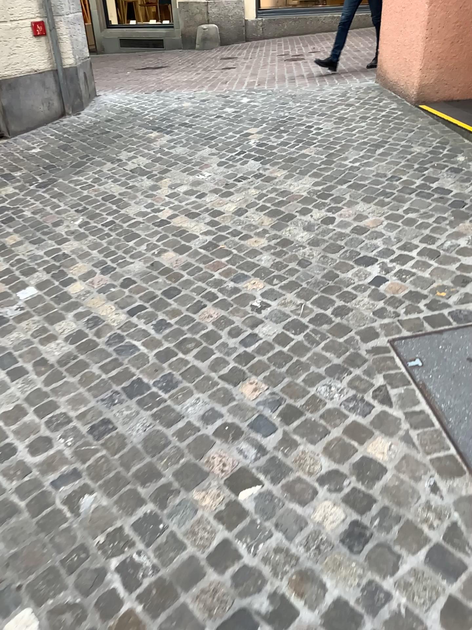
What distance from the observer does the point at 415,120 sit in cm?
422

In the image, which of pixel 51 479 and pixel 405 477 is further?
pixel 51 479

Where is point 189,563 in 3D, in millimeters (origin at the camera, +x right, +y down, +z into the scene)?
(-128, 714, 1471)

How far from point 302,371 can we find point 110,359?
835 mm

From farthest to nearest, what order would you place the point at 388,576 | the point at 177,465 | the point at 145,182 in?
the point at 145,182
the point at 177,465
the point at 388,576

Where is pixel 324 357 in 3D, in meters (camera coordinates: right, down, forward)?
(0.36, 0.20, 2.11)

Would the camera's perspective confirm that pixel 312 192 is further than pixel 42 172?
No

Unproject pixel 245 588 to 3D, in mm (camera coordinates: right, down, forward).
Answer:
(29, 743, 1396)

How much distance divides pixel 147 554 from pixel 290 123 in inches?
154

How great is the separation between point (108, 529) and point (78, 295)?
1.44 meters

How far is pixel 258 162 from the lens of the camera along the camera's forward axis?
12.9ft

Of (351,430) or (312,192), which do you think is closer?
(351,430)

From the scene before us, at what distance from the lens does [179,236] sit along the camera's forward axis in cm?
314

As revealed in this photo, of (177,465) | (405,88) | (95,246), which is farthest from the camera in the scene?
(405,88)

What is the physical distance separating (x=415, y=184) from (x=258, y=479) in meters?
2.31

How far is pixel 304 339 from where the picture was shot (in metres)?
2.21

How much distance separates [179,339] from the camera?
2.33 metres

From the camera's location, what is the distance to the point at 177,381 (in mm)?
2115

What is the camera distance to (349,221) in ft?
9.84

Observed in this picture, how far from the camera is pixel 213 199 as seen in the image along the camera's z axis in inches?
138

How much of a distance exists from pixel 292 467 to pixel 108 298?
1425mm

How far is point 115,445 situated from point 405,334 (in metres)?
1.22

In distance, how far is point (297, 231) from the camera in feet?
9.80
